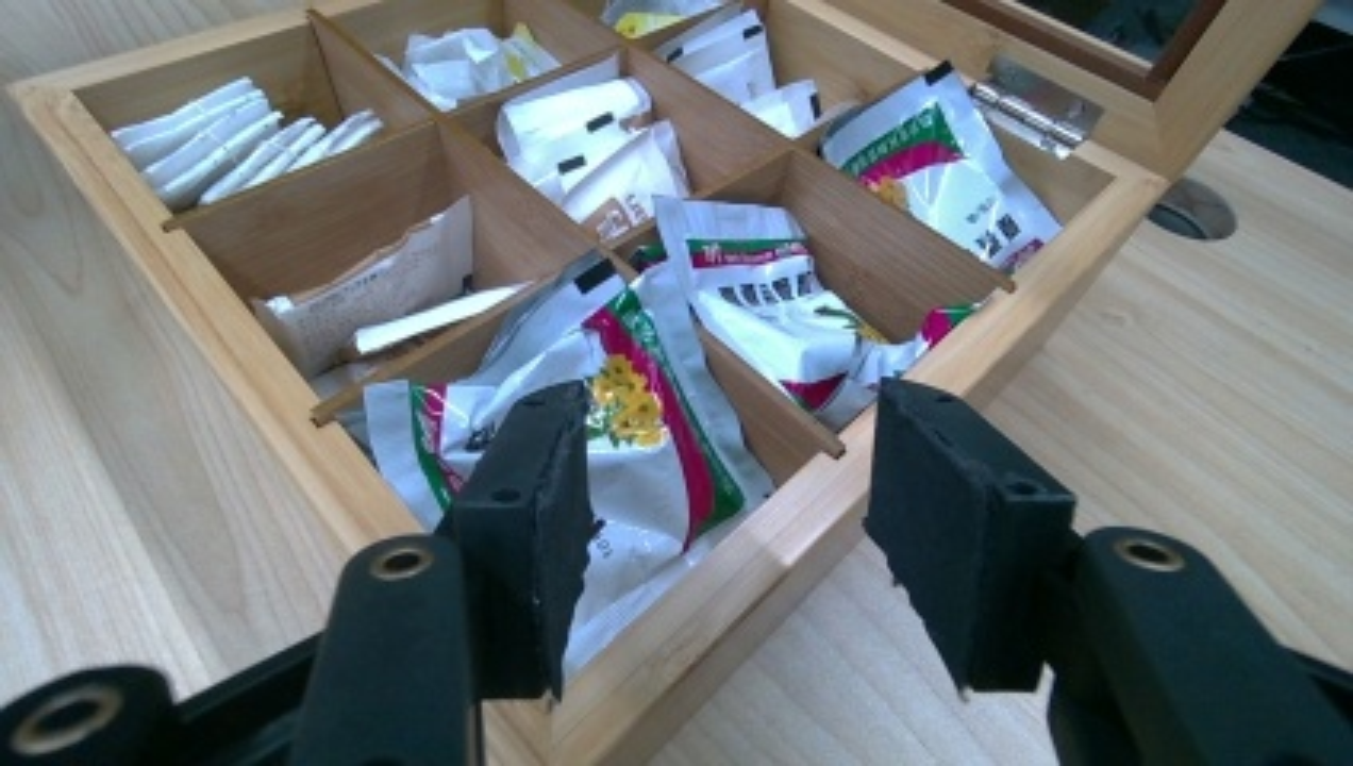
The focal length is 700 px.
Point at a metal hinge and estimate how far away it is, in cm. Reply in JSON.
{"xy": [1051, 116], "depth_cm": 21.5}
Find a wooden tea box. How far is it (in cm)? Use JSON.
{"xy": [256, 247], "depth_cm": 17.3}
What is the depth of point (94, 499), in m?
0.194
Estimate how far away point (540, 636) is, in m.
0.072
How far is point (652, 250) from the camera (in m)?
0.166
